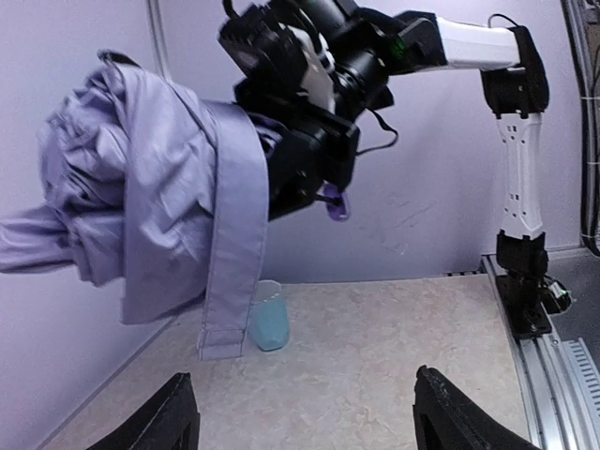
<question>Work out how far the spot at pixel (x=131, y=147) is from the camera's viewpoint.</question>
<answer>101 millimeters</answer>
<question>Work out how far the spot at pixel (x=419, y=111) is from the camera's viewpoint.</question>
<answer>657 millimeters</answer>
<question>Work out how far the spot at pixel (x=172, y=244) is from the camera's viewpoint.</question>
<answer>124 millimeters</answer>
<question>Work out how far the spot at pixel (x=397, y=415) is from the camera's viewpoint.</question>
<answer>374 millimeters</answer>
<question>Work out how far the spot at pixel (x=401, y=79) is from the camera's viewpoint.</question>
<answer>644 millimeters</answer>
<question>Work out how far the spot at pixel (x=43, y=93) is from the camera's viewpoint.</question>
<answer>476 millimeters</answer>
